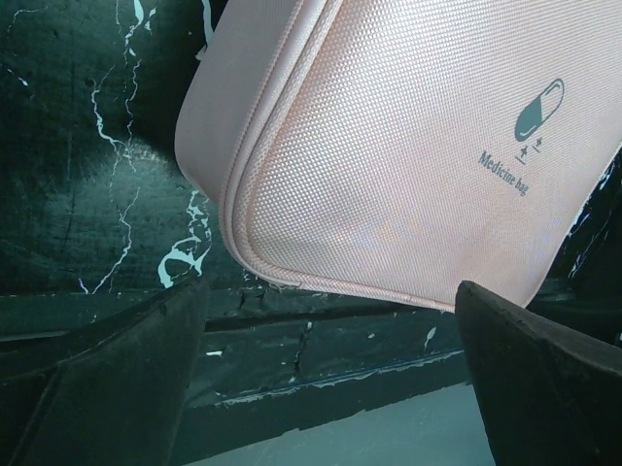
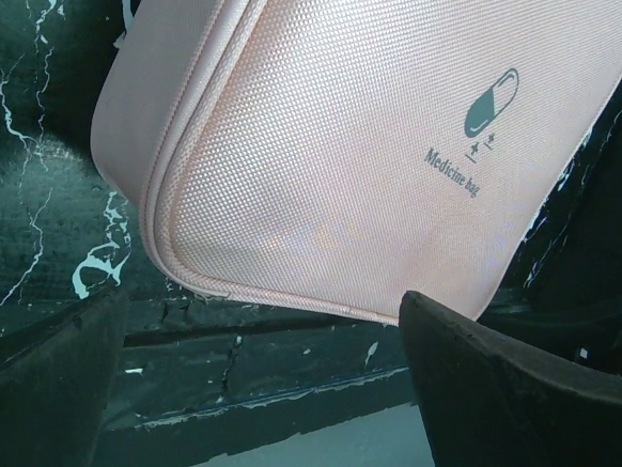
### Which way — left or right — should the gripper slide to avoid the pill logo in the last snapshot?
left

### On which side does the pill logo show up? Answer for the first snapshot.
right

